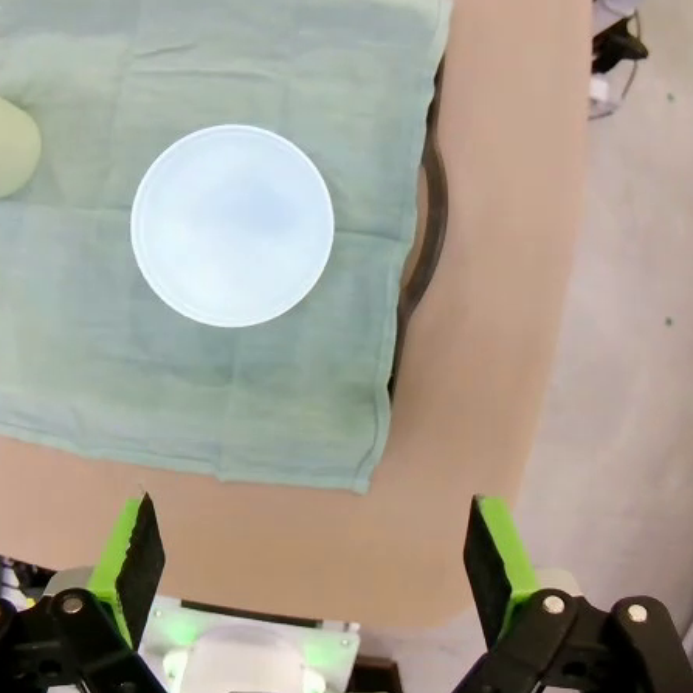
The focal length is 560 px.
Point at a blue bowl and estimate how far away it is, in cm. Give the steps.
Location: (233, 225)
Edge pixels: (131, 226), (334, 226)
Size in pixels = 334 - 131 = 203 px
Real size ≈ 11.4 cm
Depth = focal length · real size / size in pixels = 560 · 11.4 / 203 = 31.4 cm
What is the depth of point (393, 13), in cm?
30.9
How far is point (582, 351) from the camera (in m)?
1.296
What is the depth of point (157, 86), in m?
0.335
